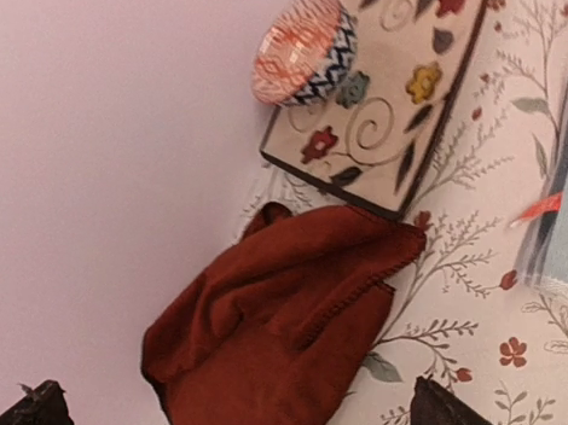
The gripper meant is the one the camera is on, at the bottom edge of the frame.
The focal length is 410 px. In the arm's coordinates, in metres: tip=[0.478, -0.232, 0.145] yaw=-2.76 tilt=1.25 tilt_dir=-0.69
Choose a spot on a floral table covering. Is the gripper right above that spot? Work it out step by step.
Floral table covering: at (538, 366)
Where the gripper would land: (492, 389)
Offset right in the picture: about 0.027 m
Offset up in the picture: about 0.005 m
Picture right, in the arm's axes = (cos(yaw), sin(yaw)) = (cos(-2.76), sin(-2.76)) = (-0.928, -0.372)
Picture up, in the arm's axes = (-sin(yaw), cos(yaw)) = (0.372, -0.928)
Move = offset right * picture right + offset up * picture up = 0.027 * (-0.928, -0.372) + 0.005 * (0.372, -0.928) = (-0.023, -0.015) m
Goal = tip + move = (0.478, -0.232) + (-0.023, -0.015) = (0.455, -0.247) m
Length of the move = sqrt((-0.023)^2 + (-0.015)^2) = 0.027 m
Lined up (within 0.02 m)? 0.027 >= 0.02, so no
